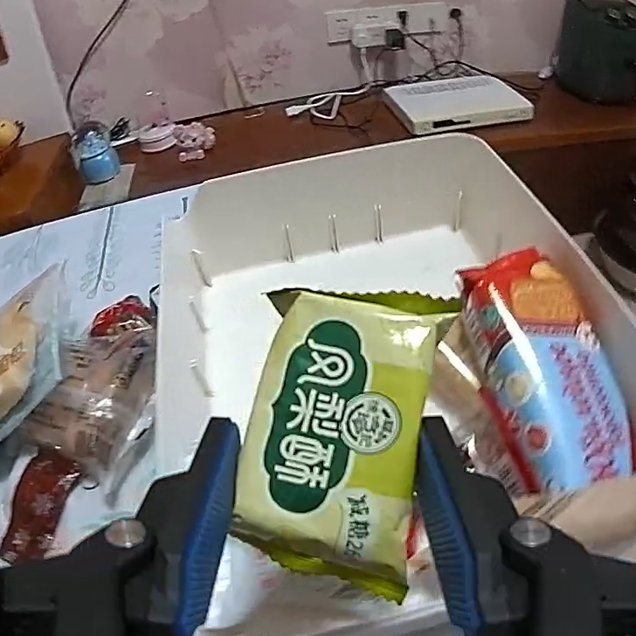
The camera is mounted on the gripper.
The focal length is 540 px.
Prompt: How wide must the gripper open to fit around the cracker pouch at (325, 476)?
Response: 4 cm

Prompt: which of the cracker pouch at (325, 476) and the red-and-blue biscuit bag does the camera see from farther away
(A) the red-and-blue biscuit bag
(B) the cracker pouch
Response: (A)

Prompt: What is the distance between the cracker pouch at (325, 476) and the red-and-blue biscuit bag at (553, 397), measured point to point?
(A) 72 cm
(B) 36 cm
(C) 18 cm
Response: (C)

